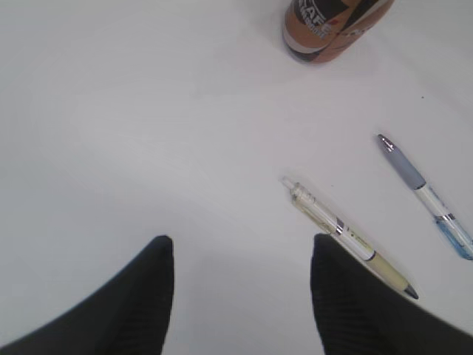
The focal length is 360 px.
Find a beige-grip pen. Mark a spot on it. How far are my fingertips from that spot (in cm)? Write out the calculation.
Where the fingertips would meet: pixel (243, 260), depth ≈ 12.0 cm
Beige-grip pen: pixel (304, 201), depth ≈ 29.3 cm
Ahead = object depth - fingertip depth = 29.3 - 12.0 = 17.3 cm
Right of the fingertips ≈ 5.2 cm
Down from the fingertips ≈ -0.2 cm
Total distance = sqrt(ahead^2 + right^2 + down^2) = sqrt(17.3^2 + 5.2^2 + (-0.2)^2) = 18.1 cm
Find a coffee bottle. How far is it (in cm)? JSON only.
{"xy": [321, 27], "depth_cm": 25.2}
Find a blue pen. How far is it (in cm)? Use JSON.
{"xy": [462, 242], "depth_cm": 31.6}
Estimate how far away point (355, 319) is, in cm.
8.2
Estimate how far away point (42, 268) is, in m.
0.265
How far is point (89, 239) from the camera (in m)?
0.272
